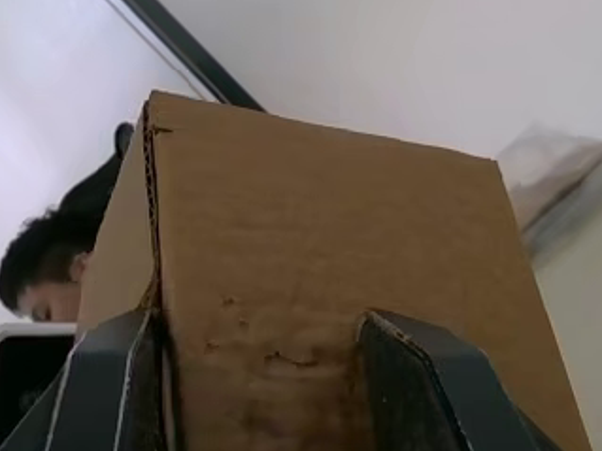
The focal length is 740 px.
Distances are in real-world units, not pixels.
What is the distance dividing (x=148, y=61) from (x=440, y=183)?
3.412ft

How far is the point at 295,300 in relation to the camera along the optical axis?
0.10 meters

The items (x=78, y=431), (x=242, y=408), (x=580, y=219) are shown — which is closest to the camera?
(x=78, y=431)

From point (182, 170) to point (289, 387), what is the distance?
3.6 centimetres

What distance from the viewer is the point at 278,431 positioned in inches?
3.69

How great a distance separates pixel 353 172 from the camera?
12.3cm

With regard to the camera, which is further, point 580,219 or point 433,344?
point 580,219

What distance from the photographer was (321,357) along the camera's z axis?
4.02 inches

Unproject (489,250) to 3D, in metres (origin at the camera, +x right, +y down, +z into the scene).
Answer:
(0.032, 0.004, 0.130)

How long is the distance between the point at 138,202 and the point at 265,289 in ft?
0.08

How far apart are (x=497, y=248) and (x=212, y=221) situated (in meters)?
0.05

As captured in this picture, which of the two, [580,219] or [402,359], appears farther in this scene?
[580,219]

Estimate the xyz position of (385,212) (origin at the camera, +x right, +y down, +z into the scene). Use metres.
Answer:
(0.013, -0.002, 0.122)

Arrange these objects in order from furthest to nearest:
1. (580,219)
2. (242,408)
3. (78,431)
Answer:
1. (580,219)
2. (242,408)
3. (78,431)

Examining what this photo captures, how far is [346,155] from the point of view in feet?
0.41

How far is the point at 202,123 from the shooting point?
0.12 meters

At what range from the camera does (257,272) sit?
0.10 metres

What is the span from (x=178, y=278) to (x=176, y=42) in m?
1.04

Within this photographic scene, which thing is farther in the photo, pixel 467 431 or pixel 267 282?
pixel 267 282

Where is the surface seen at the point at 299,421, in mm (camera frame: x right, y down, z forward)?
(0, 26, 96)

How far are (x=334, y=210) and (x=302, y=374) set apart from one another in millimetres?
29

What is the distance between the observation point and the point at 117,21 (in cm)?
108.9

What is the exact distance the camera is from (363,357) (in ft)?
0.34
